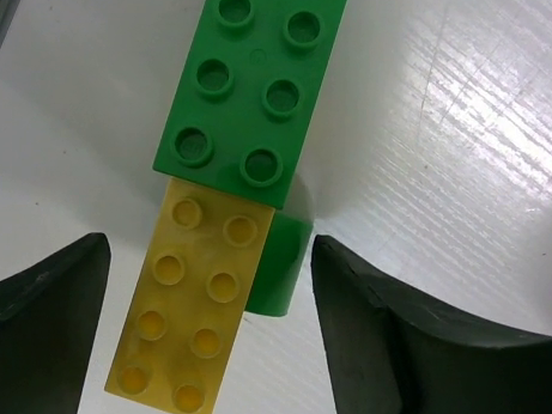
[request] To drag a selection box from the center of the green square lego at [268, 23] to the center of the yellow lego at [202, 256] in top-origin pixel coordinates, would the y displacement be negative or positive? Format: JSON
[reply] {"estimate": "positive"}
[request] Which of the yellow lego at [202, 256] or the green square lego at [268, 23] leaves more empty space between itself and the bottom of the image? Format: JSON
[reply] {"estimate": "the green square lego"}
